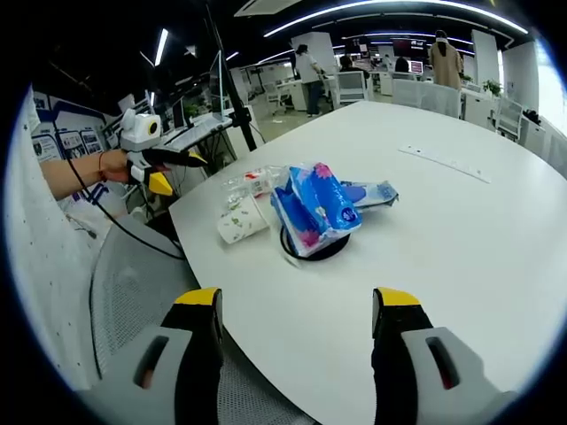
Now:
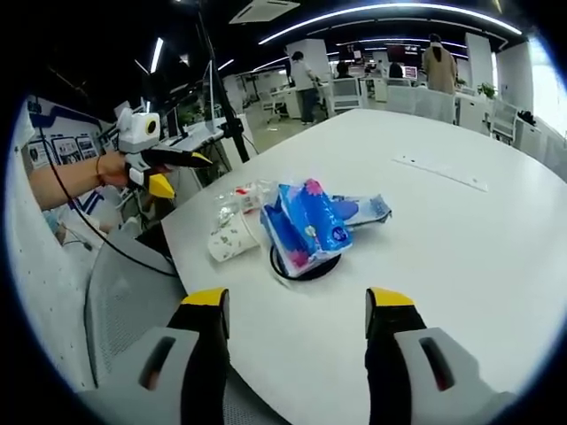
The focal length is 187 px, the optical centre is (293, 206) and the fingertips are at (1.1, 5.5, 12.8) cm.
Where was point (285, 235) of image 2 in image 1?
[296, 215]
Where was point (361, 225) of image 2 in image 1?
[370, 207]
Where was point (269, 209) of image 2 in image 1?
[280, 191]
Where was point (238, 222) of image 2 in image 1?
[249, 204]
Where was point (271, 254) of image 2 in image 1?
[281, 235]
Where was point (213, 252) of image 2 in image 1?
[223, 234]
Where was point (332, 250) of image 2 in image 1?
[342, 229]
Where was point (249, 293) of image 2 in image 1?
[258, 274]
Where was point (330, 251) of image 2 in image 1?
[340, 231]
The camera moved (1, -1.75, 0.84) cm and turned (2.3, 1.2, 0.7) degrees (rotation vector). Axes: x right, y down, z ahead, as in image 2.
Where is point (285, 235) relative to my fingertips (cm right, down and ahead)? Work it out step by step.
Same point in image 1: (296, 215)
Lens distortion: small
Corrected for the turn = (296, 215) rotated by (-2.3, -1.2, -0.7) degrees = (292, 223)
Disparity in y = 223 − 235 = -12 px
Pixels from centre = 223 − 206 = 17 px
Depth = (focal length × move down − pixels from centre × move ahead) ÷ disparity = (187 × (-1.75) − 17 × 0.84) ÷ (-12) = (-327.25 − 14.28) ÷ (-12) = -341.53 ÷ (-12) = 28.5 cm
Right of the camera = (x − centre x) × depth ÷ focal length = (285 − 293) × 28.5 ÷ 187 = -1.2 cm
Down from the camera = (y − centre y) × depth ÷ focal length = (235 − 206) × 28.5 ÷ 187 = 4.4 cm
Offset = (right, down, depth) − fingertips = (-1.2, 4.4, 28.5) − (1.1, 5.5, 12.8) = (-2.3, -1.1, 15.7) cm
Is that point where the fingertips would close? no
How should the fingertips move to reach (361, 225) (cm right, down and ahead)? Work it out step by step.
Same point in image 1: (370, 207)
Lens distortion: too large to triangulate
Depth by eye ≈ 26.8 cm
Right of the camera ≈ 10.2 cm
Down from the camera ≈ 2.9 cm
Offset = (right, down, depth) − fingertips = (10.2, 2.9, 26.8) − (1.1, 5.5, 12.8) = (9.1, -2.6, 14.0) cm
Is that point where the fingertips would close? no
